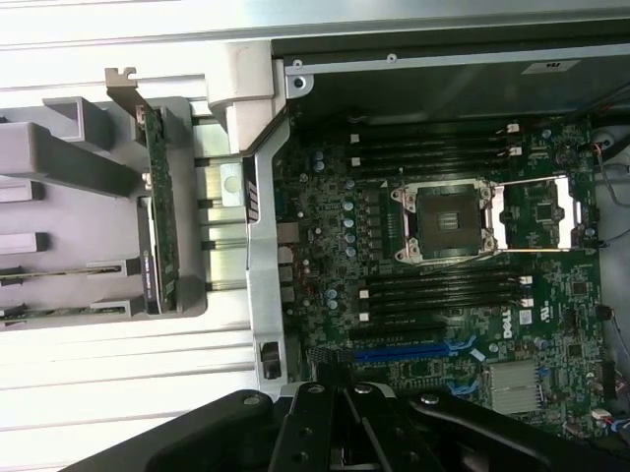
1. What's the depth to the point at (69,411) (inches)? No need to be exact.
15
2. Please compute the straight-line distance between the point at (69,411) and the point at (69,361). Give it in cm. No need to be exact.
5
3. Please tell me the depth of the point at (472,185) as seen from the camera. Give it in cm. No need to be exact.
35
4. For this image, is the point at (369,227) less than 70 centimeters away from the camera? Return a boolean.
True
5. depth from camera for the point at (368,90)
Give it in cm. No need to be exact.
25
